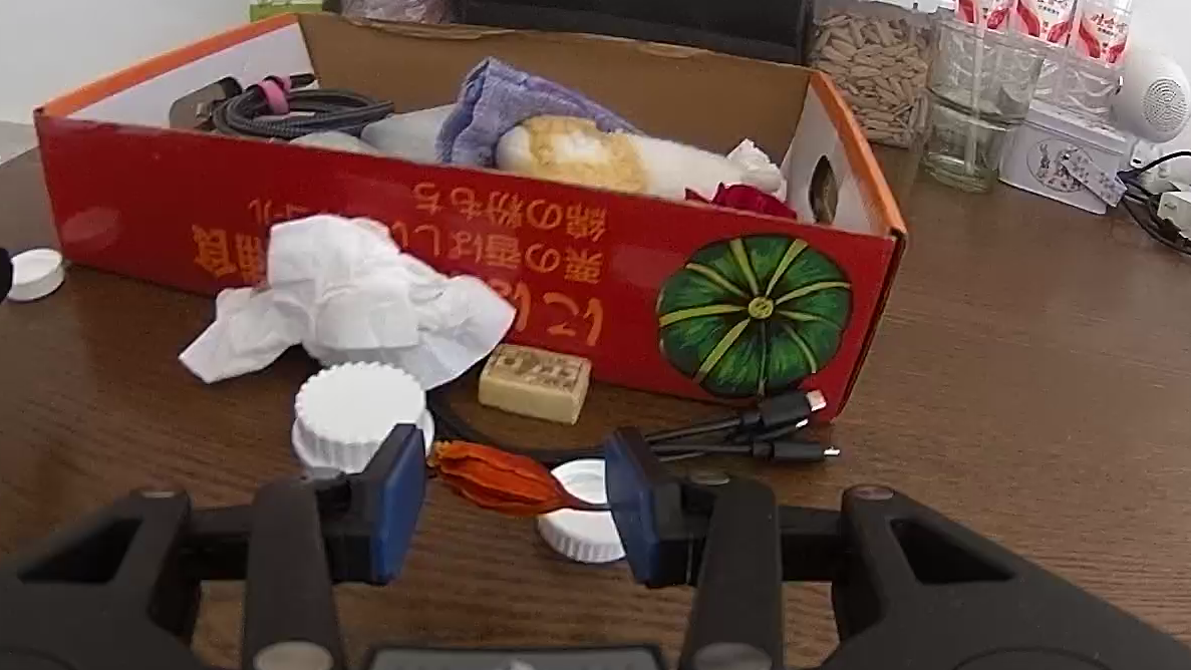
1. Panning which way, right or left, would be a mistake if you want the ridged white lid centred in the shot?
right
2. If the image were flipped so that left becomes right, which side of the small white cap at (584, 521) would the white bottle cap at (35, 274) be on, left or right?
right
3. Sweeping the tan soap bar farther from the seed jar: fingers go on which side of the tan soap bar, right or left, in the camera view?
right
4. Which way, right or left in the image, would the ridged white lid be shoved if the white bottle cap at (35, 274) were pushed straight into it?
right
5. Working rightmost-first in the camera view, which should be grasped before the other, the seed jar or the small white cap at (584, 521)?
the seed jar
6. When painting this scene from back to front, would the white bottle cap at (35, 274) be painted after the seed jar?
yes
